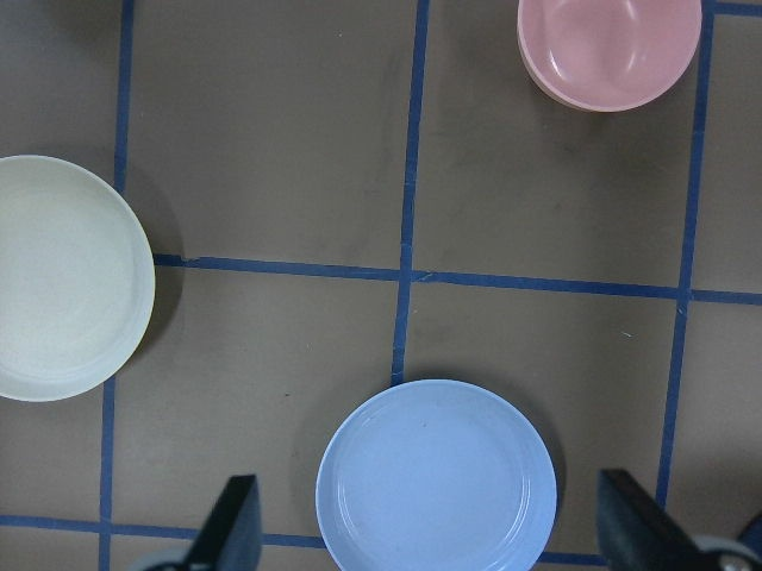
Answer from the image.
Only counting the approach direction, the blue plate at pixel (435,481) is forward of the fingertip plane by 12.3 in.
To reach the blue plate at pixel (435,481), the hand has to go right.
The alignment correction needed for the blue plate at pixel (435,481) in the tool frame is 1.2 in right and 5.8 in down.
